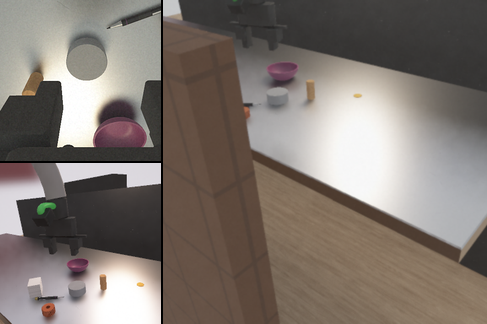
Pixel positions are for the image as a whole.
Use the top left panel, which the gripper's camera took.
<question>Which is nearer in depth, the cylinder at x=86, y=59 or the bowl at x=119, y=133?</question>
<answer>The cylinder</answer>
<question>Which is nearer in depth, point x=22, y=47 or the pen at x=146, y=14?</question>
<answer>The pen at x=146, y=14</answer>
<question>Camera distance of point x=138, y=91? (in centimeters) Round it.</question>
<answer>About 29 centimeters</answer>
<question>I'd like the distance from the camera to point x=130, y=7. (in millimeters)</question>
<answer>About 221 millimeters</answer>
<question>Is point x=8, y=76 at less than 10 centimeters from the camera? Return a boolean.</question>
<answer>False</answer>
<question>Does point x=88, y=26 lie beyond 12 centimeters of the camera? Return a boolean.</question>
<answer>True</answer>
